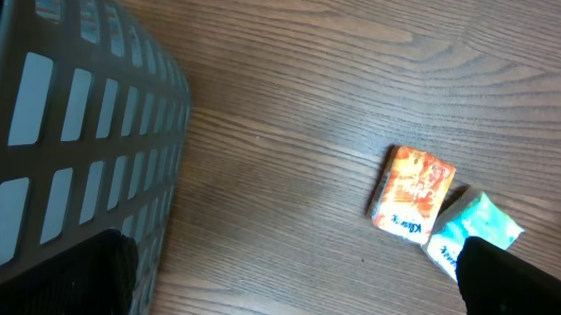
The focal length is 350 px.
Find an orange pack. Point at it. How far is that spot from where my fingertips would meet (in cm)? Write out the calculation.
Where the fingertips would meet: pixel (290, 251), depth ≈ 9.5 cm
Orange pack: pixel (415, 181), depth ≈ 30.3 cm
Ahead = object depth − fingertip depth = 30.3 − 9.5 = 20.8 cm
Right of the fingertips ≈ 10.8 cm
Down from the fingertips ≈ 1.2 cm
Distance = √(ahead² + right² + down²) = √(20.8² + 10.8² + 1.2²) = 23.5 cm
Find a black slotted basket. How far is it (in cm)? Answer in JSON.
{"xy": [73, 94], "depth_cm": 11.9}
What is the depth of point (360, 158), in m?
0.331
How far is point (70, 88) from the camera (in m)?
0.116
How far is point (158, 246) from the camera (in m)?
0.304
